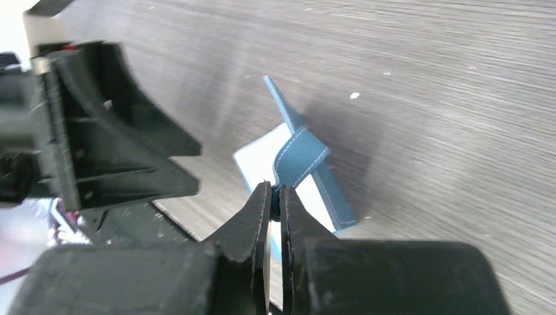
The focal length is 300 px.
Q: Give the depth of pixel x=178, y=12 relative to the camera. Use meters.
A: That's 0.370m.
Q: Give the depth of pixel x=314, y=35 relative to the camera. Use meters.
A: That's 0.269m.
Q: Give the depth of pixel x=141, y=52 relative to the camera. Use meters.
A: That's 0.402m.
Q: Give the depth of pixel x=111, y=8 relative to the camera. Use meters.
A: That's 0.454m.
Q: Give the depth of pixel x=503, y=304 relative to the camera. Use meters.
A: That's 0.030m.
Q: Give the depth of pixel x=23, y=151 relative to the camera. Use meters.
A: That's 0.212m.
